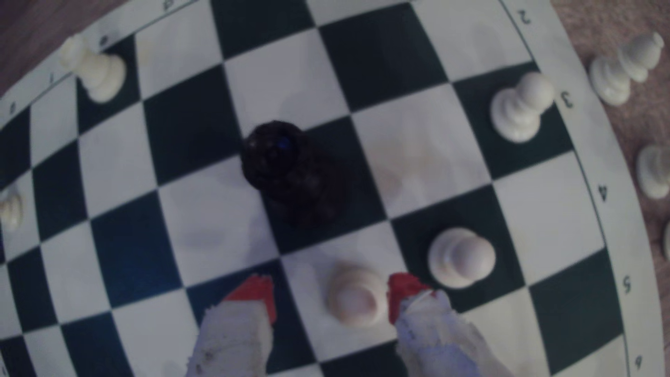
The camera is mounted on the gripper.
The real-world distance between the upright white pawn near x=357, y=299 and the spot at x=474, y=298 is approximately 40 mm.
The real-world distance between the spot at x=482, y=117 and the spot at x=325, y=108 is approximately 54 mm.
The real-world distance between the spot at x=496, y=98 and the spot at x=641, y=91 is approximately 79 mm.
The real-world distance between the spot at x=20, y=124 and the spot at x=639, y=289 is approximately 298 mm.
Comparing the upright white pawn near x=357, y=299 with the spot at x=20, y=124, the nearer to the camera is the upright white pawn near x=357, y=299.
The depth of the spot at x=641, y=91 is 141 mm.
